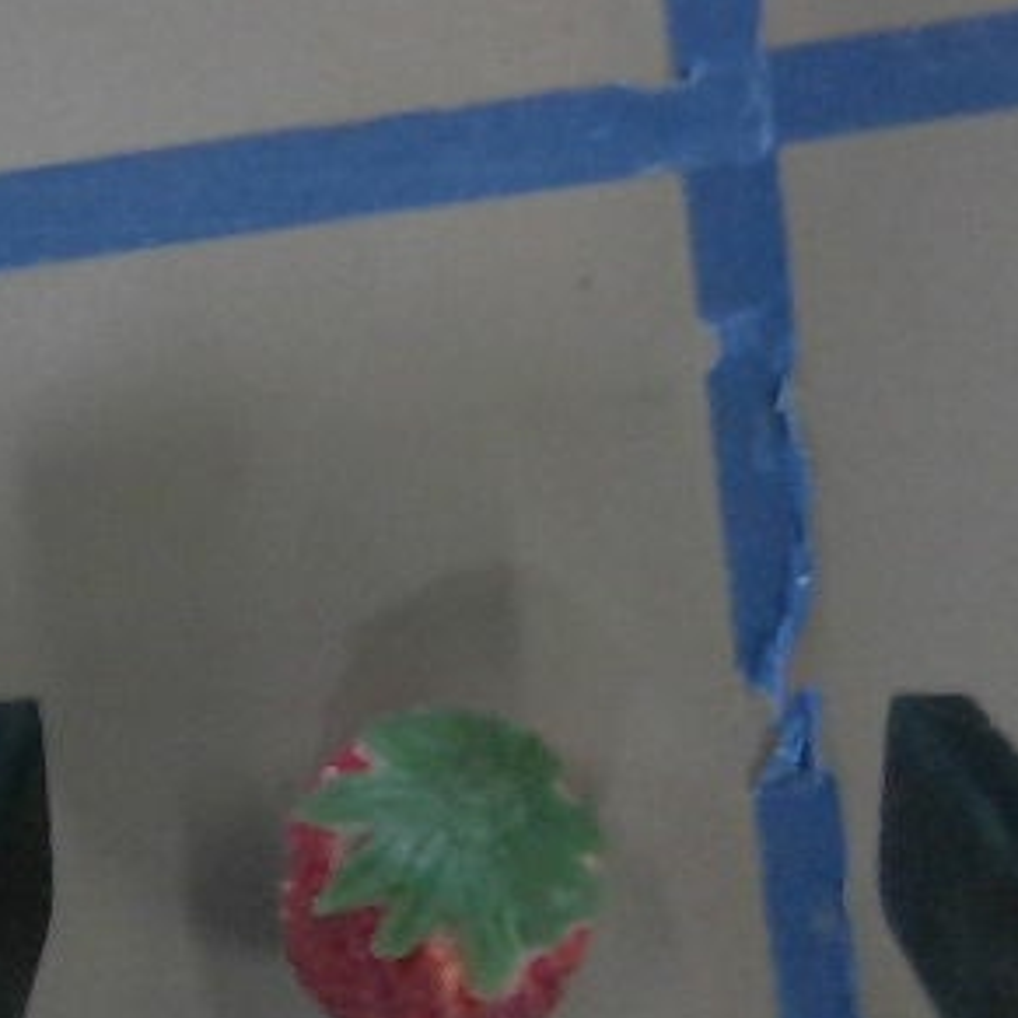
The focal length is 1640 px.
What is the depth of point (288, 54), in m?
0.162
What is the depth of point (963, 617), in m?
0.176
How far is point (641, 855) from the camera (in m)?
0.180
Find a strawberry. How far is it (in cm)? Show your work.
Position in the image: (439, 900)
Opposite edges: (289, 872), (596, 890)
Size in pixels = sqrt((596 - 289)**2 + (890 - 872)**2) = 308 px
True size ~ 2.9 cm
Distance from the camera = focal length * true size / size in pixels = 1640 * 2.9 / 308 = 15.4 cm
